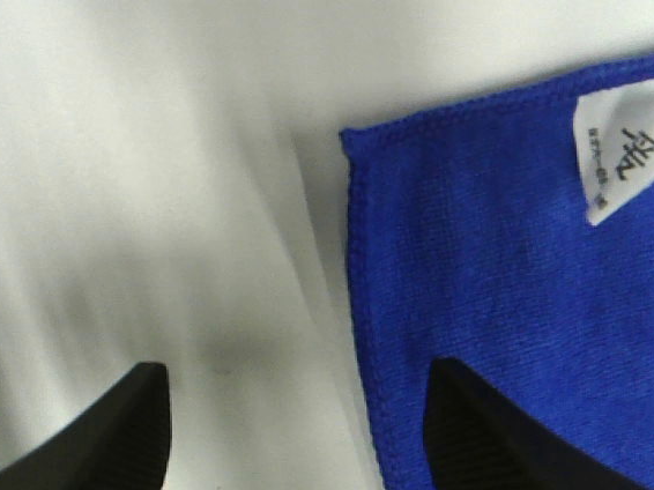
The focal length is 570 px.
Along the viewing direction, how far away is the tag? Around 127 mm.
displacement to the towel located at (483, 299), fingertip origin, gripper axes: Go 47 mm to the right, 11 mm up and 27 mm forward.
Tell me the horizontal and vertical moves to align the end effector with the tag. Just 73 mm to the right and 47 mm up.
